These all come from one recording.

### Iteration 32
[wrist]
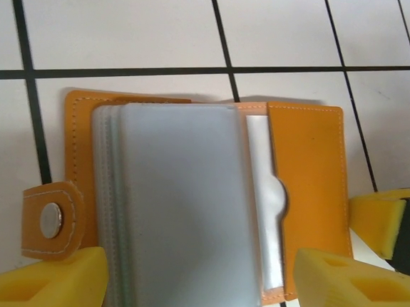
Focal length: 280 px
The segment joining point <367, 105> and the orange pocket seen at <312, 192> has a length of 0.101 metres.
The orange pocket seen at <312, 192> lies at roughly 0.157 metres from the camera.
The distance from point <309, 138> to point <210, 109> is 0.066 metres.

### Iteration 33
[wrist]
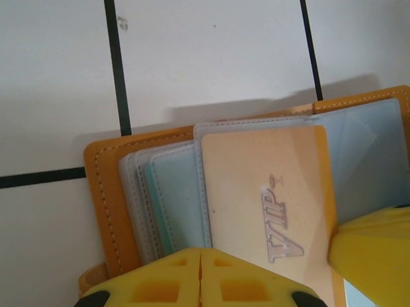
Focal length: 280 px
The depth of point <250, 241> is 0.102 metres.
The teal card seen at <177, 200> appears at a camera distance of 0.096 metres.
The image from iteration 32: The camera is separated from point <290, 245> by 0.145 metres.

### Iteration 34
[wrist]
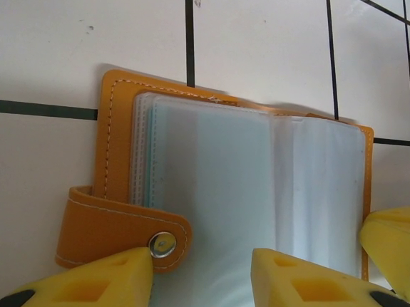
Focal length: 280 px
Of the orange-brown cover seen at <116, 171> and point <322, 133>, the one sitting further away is point <322, 133>.

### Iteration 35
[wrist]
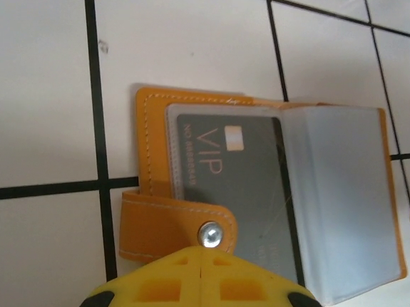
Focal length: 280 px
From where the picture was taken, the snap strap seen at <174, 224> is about 0.097 metres away.
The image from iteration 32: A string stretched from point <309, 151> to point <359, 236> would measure 0.059 metres.
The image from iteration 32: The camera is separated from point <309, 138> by 0.164 metres.
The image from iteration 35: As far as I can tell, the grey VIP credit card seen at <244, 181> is 0.123 metres from the camera.
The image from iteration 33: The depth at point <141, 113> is 0.108 metres.
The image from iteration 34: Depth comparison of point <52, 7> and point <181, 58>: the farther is point <181, 58>.
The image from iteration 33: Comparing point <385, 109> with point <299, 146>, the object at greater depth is point <385, 109>.
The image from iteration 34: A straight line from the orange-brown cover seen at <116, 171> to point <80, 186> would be 0.013 metres long.
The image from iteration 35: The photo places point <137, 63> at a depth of 0.119 metres.
